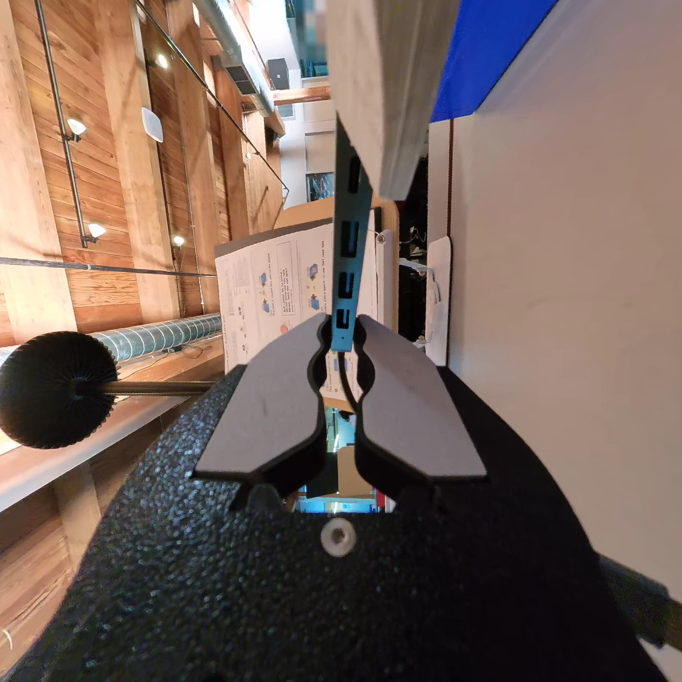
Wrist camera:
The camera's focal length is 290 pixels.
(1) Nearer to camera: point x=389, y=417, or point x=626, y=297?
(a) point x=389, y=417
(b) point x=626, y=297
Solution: (a) point x=389, y=417
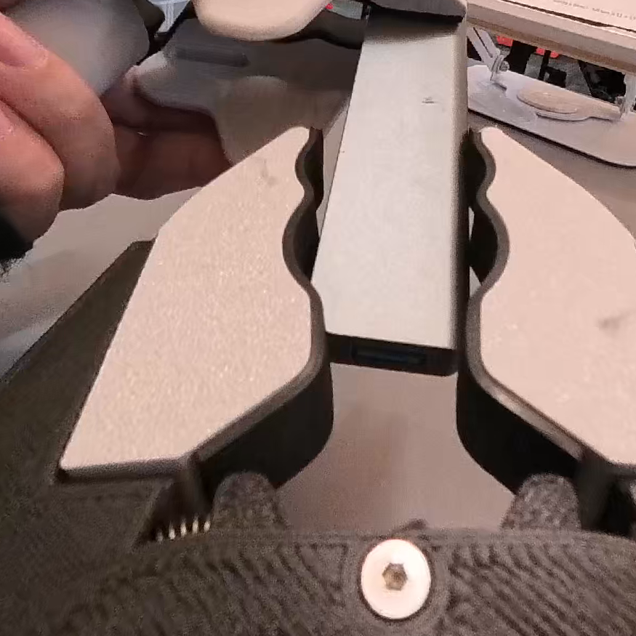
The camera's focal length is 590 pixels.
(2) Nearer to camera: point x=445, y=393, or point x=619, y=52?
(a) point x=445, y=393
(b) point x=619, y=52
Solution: (a) point x=445, y=393
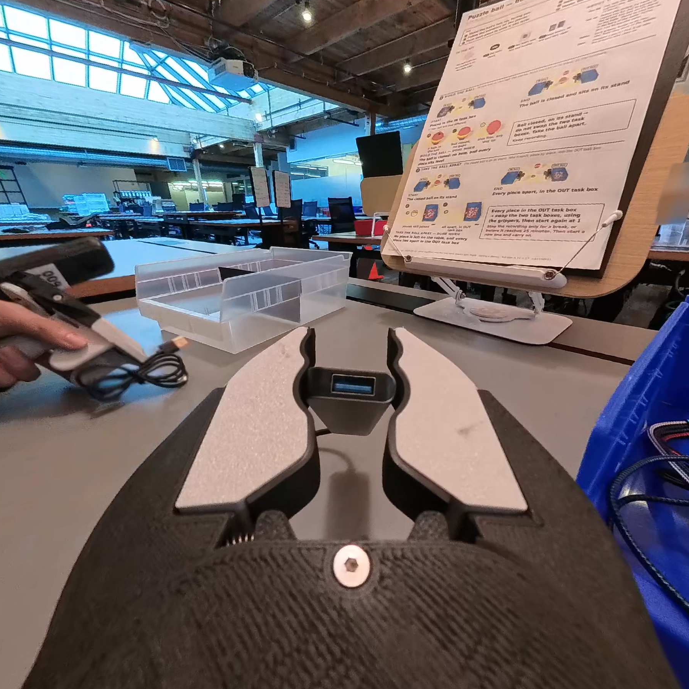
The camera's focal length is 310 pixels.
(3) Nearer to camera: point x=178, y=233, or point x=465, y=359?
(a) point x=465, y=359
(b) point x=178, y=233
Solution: (a) point x=465, y=359
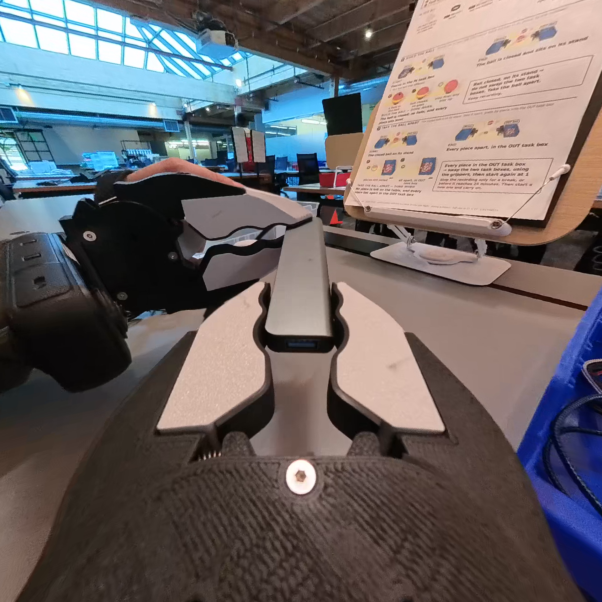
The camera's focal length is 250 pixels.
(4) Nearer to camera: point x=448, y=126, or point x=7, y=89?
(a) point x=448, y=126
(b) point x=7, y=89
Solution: (a) point x=448, y=126
